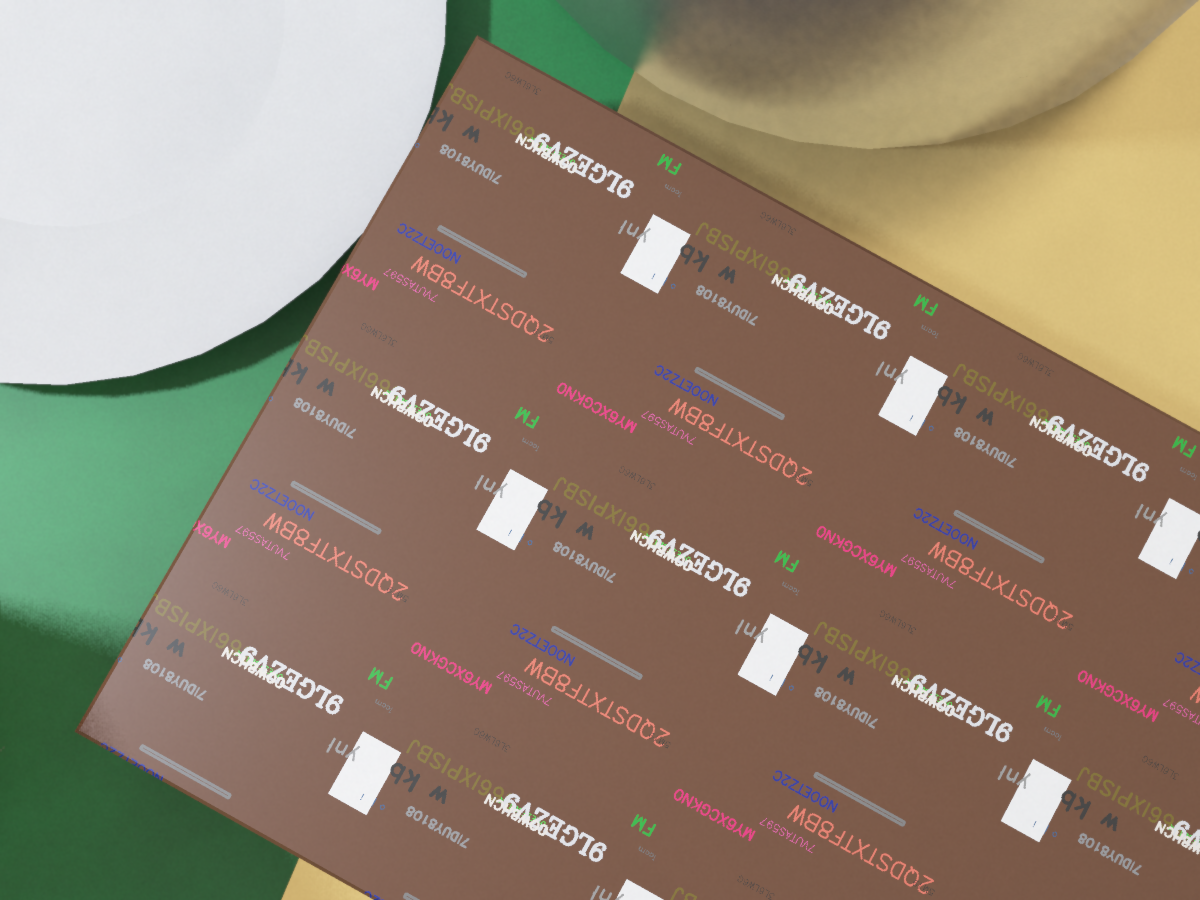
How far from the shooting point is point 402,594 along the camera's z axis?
0.379 m

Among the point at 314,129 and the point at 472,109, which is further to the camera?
the point at 314,129

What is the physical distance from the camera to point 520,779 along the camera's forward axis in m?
0.376

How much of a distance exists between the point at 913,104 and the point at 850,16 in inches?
2.37

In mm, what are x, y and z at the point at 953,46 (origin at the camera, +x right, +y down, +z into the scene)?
(67, -77, 367)

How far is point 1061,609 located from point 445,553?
0.122m

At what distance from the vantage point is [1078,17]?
0.358 metres

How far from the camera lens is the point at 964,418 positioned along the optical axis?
0.385 meters

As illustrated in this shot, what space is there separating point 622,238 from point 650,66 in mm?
70

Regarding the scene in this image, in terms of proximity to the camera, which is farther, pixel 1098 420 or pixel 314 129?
pixel 314 129

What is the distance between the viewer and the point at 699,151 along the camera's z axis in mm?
451

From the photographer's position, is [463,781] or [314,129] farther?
[314,129]

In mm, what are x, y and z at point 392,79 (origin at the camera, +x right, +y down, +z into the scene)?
(-47, -84, 436)

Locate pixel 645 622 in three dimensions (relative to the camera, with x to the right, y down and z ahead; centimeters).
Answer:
(0.9, 3.4, 38.0)

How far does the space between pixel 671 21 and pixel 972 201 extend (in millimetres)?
95

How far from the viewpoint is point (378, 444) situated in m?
0.382

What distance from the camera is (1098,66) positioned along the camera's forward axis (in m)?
0.419

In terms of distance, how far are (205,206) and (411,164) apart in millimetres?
75

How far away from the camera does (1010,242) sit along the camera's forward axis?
451 mm

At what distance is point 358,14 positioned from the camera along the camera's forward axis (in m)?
0.441

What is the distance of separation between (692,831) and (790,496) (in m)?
0.068
